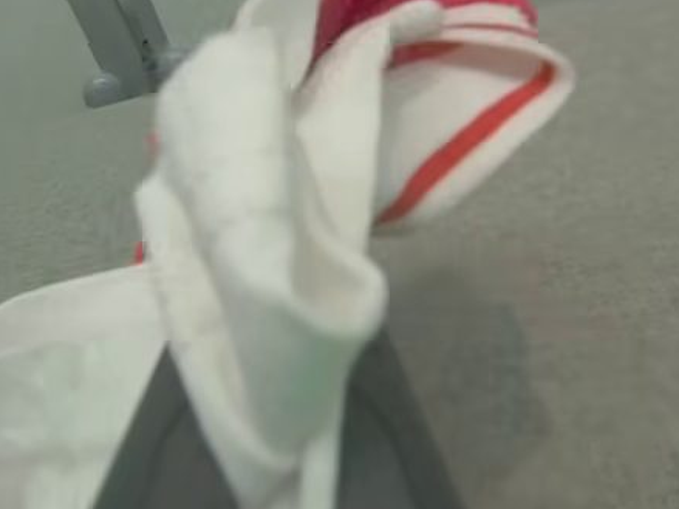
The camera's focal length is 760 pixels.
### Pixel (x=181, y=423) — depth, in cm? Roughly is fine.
7 centimetres from the camera.

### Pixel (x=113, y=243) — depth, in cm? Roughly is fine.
26 centimetres from the camera.

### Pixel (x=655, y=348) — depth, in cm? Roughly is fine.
19 centimetres from the camera.

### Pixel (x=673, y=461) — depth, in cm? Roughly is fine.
17 centimetres from the camera.

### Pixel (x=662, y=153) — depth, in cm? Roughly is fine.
24 centimetres from the camera.

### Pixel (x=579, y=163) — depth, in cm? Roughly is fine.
24 centimetres from the camera.

